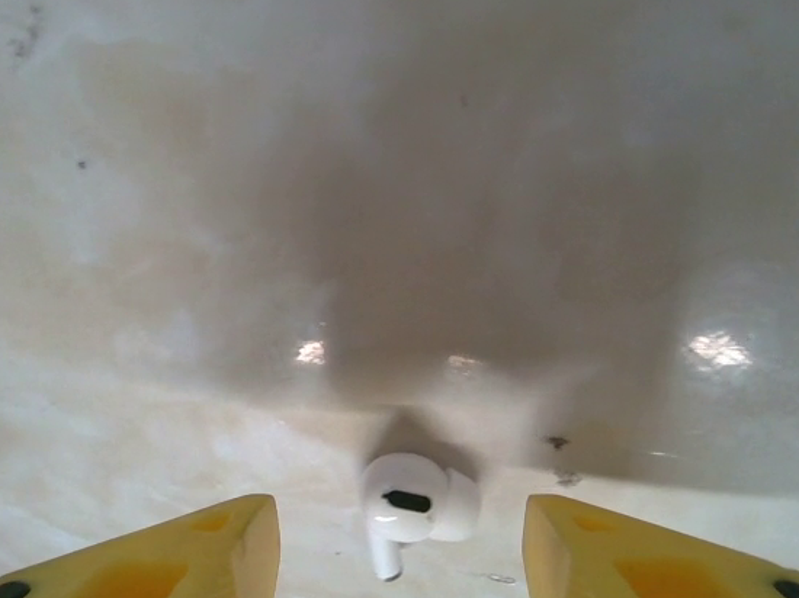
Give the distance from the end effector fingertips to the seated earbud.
Approx. 0.007 metres.
